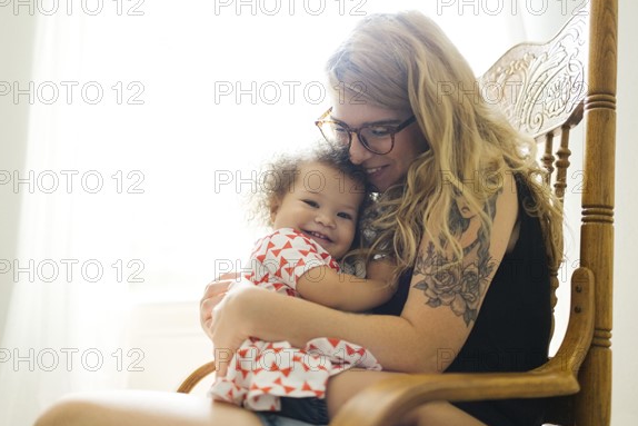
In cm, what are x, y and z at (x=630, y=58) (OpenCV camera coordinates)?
(92, -46, 187)

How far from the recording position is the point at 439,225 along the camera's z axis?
108 cm

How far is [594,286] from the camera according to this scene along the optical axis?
3.59 ft

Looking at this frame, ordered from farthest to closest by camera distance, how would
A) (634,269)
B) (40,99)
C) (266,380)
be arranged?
(40,99)
(634,269)
(266,380)

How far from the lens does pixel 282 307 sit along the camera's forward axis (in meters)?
1.02

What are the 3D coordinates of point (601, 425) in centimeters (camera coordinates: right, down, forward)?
(48, 36, 107)

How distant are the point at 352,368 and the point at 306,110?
56.0 inches

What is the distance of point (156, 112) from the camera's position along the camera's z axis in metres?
2.26

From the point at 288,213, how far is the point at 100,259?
1.09 meters

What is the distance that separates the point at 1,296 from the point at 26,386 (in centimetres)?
34

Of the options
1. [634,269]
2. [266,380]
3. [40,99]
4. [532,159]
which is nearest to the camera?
[266,380]

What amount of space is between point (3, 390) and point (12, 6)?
1.32m

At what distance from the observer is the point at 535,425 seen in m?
1.10

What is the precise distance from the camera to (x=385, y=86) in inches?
47.1

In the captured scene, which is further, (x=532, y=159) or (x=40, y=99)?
(x=40, y=99)

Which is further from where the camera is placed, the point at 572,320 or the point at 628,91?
the point at 628,91

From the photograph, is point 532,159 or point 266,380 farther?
point 532,159

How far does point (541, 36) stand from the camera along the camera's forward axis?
7.07 ft

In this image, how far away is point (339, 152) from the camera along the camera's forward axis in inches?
52.1

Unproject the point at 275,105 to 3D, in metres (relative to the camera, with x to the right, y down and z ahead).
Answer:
(-0.16, -0.39, 2.29)

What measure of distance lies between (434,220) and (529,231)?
0.60 ft

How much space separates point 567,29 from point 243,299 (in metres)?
0.85

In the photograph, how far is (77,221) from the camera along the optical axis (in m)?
2.15
